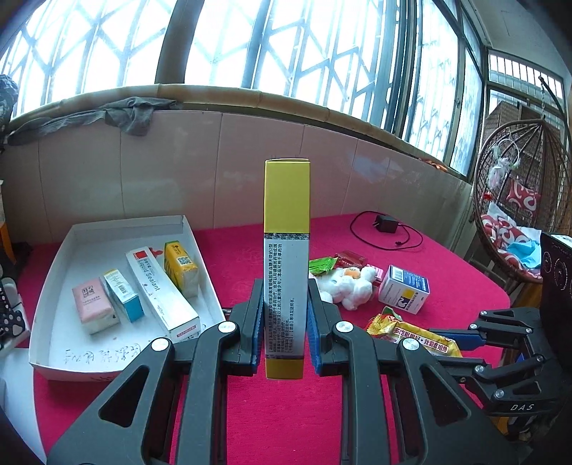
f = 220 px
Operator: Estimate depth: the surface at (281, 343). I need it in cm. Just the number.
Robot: 10.2
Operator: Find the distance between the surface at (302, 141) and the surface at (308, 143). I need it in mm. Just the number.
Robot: 17
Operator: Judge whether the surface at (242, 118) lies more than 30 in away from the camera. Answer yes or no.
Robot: no
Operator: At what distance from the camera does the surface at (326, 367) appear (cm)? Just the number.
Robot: 6.8
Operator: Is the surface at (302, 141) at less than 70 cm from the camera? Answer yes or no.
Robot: yes
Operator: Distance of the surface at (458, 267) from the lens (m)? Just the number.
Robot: 0.488
